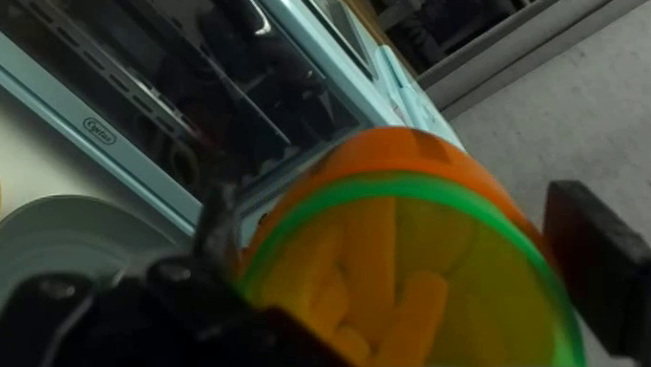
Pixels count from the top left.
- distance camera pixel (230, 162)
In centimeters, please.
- Pixel (230, 162) sits about 50.3 centimeters away.
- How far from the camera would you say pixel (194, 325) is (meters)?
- Its depth is about 0.107 meters.
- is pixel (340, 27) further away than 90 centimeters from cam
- No.
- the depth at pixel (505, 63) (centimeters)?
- The camera is 127.7 centimeters from pixel (505, 63).
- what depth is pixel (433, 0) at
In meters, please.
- 2.629 meters, roughly.
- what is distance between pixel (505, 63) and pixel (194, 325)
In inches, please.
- Roughly 48.9 inches.
